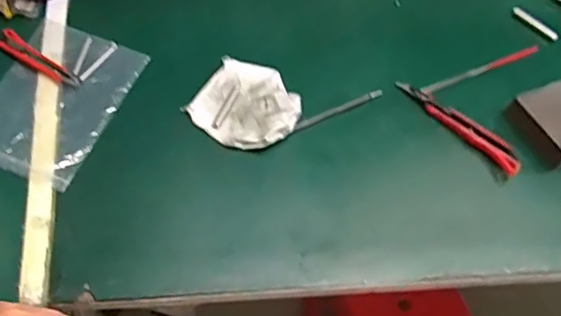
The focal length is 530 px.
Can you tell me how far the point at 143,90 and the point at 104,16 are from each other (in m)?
0.141

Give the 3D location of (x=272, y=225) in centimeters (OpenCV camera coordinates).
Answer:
(-1.0, 7.0, 54.3)

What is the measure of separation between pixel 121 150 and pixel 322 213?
23.2 centimetres

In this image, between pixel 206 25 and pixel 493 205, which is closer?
pixel 493 205

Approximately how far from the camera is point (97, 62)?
25.06 inches

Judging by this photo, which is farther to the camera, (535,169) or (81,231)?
(535,169)

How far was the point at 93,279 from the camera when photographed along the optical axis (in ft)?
1.627

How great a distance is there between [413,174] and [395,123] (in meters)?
0.066

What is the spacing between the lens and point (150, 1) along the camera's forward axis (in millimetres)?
707

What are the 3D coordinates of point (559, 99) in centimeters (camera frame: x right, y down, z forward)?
(28.8, -5.8, 63.2)

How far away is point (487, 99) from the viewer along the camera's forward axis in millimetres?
660

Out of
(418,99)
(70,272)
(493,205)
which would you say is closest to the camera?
(70,272)

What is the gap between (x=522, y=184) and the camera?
0.603 meters

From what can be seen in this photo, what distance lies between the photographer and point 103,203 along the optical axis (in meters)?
0.545

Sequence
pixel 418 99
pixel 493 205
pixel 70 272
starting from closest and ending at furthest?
pixel 70 272 < pixel 493 205 < pixel 418 99

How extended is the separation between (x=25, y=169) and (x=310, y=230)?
31.1cm

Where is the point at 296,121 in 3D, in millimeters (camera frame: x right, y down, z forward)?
(14, -38, 606)

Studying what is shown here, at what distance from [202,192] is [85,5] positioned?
1.057 feet

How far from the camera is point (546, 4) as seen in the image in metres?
0.757

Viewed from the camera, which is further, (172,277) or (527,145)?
(527,145)

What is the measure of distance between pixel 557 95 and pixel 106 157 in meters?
0.491

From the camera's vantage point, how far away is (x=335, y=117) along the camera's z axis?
2.063 feet

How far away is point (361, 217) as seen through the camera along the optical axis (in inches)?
22.16
